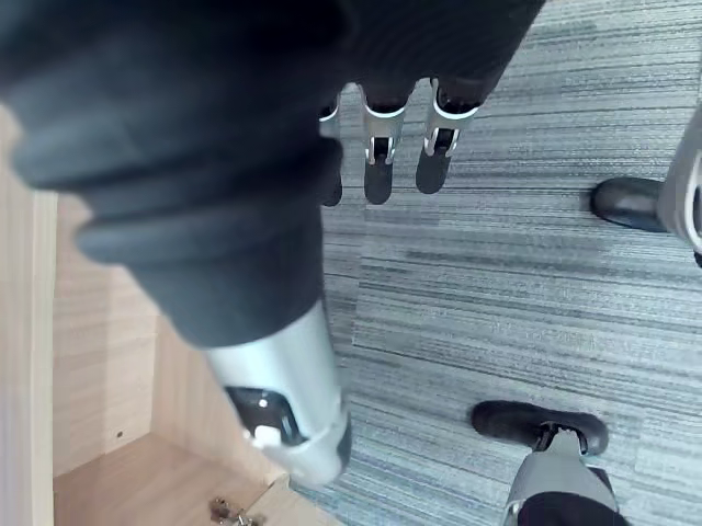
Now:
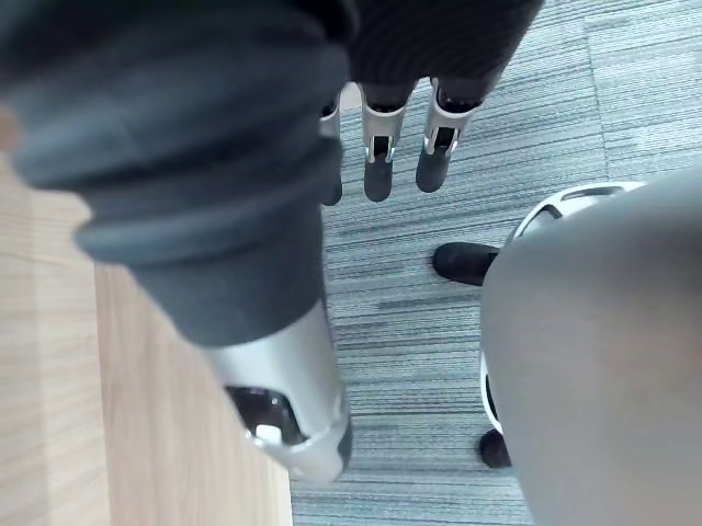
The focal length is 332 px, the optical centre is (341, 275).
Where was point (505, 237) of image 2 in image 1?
[553, 205]
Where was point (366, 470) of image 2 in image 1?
[364, 396]
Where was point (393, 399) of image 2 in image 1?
[400, 341]
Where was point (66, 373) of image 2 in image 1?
hidden
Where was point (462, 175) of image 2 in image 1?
[523, 133]
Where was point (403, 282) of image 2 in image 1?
[435, 234]
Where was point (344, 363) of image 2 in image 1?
[364, 300]
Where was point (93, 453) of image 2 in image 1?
[148, 327]
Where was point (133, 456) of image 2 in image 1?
[177, 337]
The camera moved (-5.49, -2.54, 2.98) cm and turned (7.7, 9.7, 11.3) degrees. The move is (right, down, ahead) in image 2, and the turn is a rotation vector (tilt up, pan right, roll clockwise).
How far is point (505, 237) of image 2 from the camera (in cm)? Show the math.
Same point in image 1: (553, 205)
Lens distortion: small
With the camera's turn undone = (553, 205) rotated by (-7.7, -9.7, -11.3) degrees = (466, 224)
Shift in x = 466 − 505 = -39 px
Pixels from centre = 466 − 341 = 125 px
Depth = (focal length × move right − pixels from centre × move ahead) / shift = (332 × (-5.49) − 125 × 2.98) / (-39) = (-1822.68 − 372.5) / (-39) = -2195.18 / (-39) = 56.3 cm
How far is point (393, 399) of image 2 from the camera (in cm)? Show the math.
Same point in image 1: (400, 341)
Lens distortion: small
With the camera's turn undone = (400, 341) rotated by (-7.7, -9.7, -11.3) degrees = (361, 379)
Shift in x = 361 − 393 = -32 px
Pixels from centre = 361 − 341 = 20 px
Depth = (focal length × move right − pixels from centre × move ahead) / shift = (332 × (-5.49) − 20 × 2.98) / (-32) = (-1822.68 − 59.6) / (-32) = -1882.28 / (-32) = 58.8 cm
